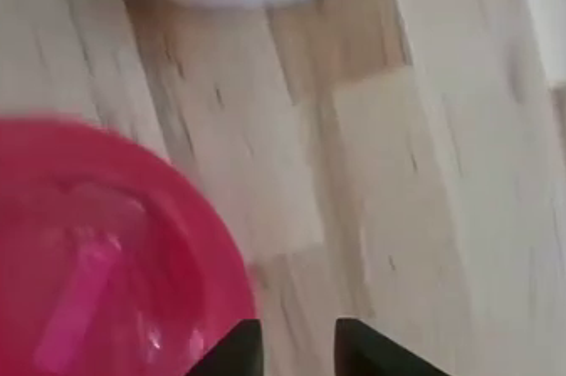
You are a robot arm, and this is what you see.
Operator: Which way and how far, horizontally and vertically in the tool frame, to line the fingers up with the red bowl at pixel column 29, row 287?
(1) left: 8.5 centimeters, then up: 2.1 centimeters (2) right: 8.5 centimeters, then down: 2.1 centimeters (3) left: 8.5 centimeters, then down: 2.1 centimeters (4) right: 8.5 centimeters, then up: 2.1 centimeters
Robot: 3
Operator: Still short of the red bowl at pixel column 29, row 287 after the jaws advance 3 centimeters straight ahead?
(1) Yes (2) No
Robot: 1
